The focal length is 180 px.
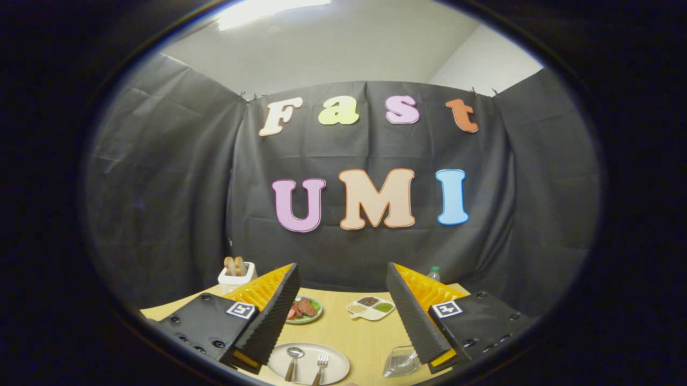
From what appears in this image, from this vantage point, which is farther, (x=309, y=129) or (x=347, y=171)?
(x=309, y=129)

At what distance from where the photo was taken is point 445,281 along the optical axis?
0.731 meters

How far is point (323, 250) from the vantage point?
2.794 feet

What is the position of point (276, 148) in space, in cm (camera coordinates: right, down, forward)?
(-44.0, -37.0, 98.7)

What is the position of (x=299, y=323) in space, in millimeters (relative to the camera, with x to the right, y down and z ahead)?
(-171, 506, 460)

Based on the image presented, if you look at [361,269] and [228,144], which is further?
[228,144]

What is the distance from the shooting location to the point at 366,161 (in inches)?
34.99

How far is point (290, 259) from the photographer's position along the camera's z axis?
87.0 centimetres

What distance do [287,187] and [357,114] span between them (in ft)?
2.111

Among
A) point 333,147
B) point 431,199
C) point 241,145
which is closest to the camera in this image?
point 431,199

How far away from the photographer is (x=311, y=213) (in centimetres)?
88.3

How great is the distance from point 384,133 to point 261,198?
32.33 inches

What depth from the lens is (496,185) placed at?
73.5 cm

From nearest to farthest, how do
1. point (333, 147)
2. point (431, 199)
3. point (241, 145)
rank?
point (431, 199)
point (333, 147)
point (241, 145)

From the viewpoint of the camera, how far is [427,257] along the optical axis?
769 mm

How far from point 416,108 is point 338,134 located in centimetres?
53.2

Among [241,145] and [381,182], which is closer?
[381,182]

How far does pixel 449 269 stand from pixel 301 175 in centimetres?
98.4

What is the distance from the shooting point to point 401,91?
93.1 cm

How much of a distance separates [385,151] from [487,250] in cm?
85.9

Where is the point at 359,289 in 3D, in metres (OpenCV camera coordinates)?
(0.063, 0.532, 0.800)

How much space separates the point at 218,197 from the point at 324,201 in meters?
0.728

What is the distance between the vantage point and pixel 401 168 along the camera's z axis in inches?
33.71
